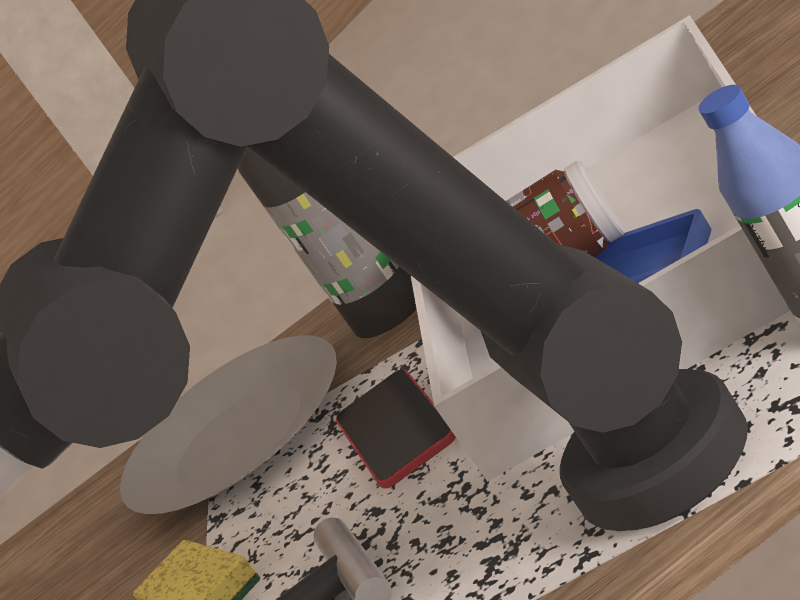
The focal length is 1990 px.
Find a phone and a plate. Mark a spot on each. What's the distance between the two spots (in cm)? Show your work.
Phone: pixel (394, 428), depth ≈ 157.4 cm
Plate: pixel (228, 424), depth ≈ 176.1 cm
Difference in the image plane ≈ 14.7 cm
Depth difference = 176.1 − 157.4 = 18.7 cm
Total distance = √(difference in the image plane² + depth difference²) = √(14.7² + 18.7²) = 23.8 cm
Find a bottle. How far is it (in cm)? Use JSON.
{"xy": [759, 185], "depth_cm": 128.3}
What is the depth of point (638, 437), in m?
1.283
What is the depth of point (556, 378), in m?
1.233
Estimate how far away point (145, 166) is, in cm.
112.1
